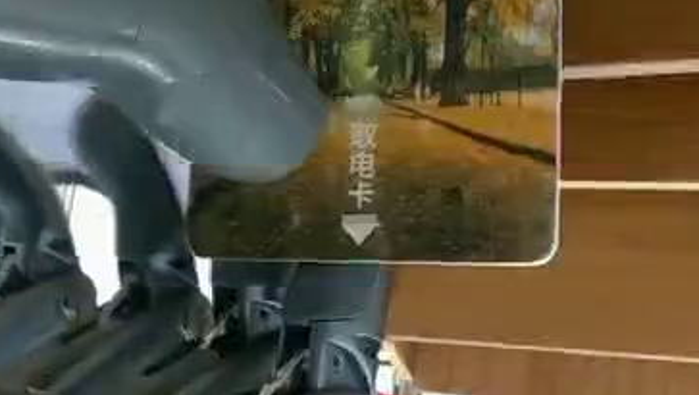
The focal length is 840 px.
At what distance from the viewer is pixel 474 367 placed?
0.736 ft

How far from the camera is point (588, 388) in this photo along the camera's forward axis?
0.211 meters

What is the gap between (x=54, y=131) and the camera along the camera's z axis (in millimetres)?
2903

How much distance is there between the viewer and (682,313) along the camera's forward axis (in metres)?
0.185
